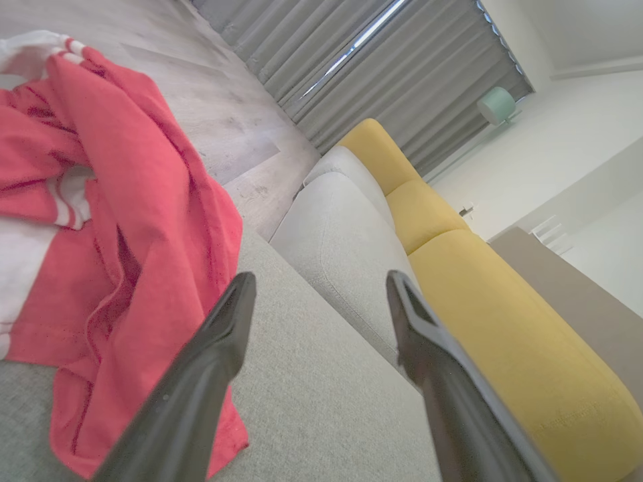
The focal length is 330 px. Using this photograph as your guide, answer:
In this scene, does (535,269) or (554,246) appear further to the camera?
(554,246)

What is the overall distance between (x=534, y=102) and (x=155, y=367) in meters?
3.810

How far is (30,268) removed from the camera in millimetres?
142

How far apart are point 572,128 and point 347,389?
8.760 ft

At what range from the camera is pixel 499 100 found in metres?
2.858

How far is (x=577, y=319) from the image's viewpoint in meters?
1.149

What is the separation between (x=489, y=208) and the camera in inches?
84.27

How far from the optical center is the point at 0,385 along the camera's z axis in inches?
5.13

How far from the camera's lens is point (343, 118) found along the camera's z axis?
347.8cm

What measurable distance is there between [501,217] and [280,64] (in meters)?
2.598

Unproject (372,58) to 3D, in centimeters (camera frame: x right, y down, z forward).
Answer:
(50.5, -179.6, 327.3)

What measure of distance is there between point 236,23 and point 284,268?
3.627 m

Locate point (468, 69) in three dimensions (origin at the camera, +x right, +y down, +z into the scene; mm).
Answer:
(1442, -1687, 3247)

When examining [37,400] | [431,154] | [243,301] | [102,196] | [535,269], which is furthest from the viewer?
[431,154]

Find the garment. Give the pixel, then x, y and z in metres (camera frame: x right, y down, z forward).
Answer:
[92,201], at (-0.124, -0.021, 0.175)

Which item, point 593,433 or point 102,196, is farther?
point 593,433

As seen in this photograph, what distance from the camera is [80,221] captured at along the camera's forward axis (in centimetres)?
17.2

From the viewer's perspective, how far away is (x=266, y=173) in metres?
1.787
